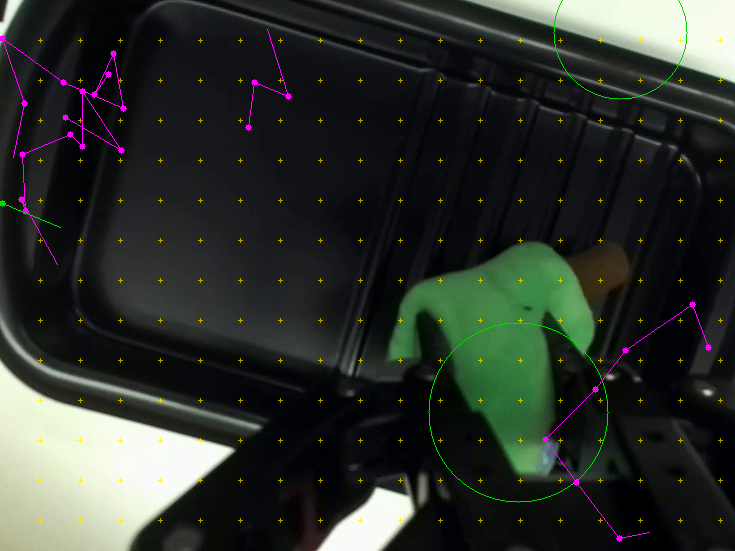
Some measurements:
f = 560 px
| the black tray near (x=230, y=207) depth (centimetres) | 20.4 |
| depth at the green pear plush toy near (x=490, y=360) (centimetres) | 15.1 |
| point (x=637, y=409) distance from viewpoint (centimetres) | 10.8 |
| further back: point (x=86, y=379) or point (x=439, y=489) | point (x=86, y=379) |
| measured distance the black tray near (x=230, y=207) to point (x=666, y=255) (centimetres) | 15.8 |
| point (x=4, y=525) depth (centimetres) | 22.2 |
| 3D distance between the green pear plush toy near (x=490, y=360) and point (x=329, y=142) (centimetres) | 9.8 |
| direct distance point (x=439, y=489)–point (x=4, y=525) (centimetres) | 21.4 |
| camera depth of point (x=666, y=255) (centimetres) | 20.0 |
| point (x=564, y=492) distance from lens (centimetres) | 9.2 |
